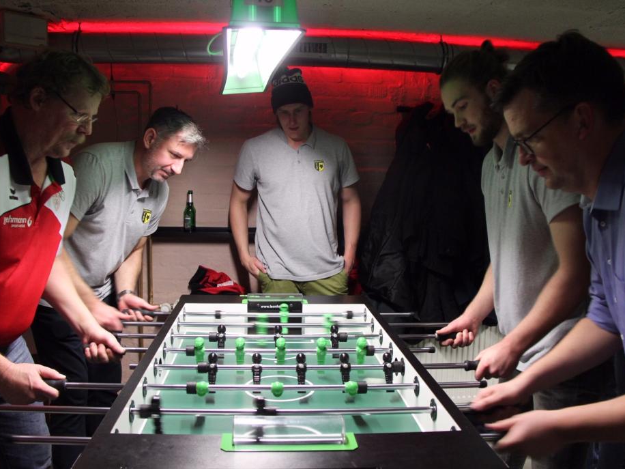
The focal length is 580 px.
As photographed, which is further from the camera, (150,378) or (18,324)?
(18,324)

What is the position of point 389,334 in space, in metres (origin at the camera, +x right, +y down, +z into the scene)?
(0.27, 0.35, 2.07)

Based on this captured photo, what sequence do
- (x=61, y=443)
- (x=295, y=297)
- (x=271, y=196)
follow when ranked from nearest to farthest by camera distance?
1. (x=61, y=443)
2. (x=295, y=297)
3. (x=271, y=196)

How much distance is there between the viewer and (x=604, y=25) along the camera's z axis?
3.49 meters

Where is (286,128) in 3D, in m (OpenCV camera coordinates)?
(-0.16, -0.65, 3.57)

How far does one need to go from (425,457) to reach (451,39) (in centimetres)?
331

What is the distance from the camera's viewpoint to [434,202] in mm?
3693

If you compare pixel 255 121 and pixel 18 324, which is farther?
pixel 255 121

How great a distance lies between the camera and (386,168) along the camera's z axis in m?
4.10

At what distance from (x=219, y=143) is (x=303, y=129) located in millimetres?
707

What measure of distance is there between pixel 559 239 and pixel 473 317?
54cm

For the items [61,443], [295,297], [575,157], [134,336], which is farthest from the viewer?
[295,297]

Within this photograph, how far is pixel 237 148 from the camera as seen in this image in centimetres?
398

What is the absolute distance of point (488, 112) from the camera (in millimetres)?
2274

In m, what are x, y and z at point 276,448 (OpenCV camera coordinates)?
(-0.08, 0.46, 1.25)

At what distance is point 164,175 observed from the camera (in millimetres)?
2997

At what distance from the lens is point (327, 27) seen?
373 centimetres

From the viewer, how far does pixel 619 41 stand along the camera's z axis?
12.7 ft

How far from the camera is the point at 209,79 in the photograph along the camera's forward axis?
3913mm

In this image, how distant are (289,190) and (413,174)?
0.82m

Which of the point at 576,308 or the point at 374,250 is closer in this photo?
the point at 576,308

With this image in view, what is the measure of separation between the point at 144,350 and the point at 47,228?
2.12 feet

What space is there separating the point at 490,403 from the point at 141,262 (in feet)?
8.17
